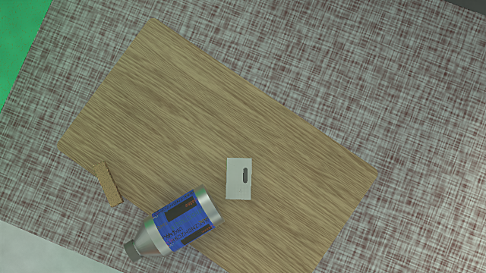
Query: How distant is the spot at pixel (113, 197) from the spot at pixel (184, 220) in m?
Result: 0.128
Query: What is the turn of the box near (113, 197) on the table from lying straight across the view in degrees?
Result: 64
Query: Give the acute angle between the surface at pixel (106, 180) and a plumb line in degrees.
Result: 89
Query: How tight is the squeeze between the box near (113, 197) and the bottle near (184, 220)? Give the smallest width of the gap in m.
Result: 0.047
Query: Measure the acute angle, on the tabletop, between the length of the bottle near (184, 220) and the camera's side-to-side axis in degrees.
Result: 31
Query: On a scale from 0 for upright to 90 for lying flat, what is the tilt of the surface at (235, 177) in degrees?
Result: 90
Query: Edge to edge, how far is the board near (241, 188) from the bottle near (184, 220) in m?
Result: 0.017
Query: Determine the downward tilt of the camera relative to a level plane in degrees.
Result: 83
